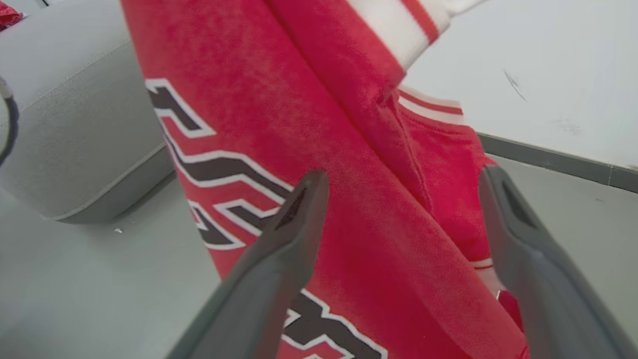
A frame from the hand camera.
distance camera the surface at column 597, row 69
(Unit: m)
Maybe 0.429 m.
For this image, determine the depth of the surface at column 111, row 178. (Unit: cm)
Estimated at 85.9 cm.
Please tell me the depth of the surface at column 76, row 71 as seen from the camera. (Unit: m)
It's about 0.777 m away.
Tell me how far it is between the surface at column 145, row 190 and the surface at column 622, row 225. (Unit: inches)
Around 37.6 in.
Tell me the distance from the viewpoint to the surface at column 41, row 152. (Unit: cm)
About 77.8 cm from the camera.
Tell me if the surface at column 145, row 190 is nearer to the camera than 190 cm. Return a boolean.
true
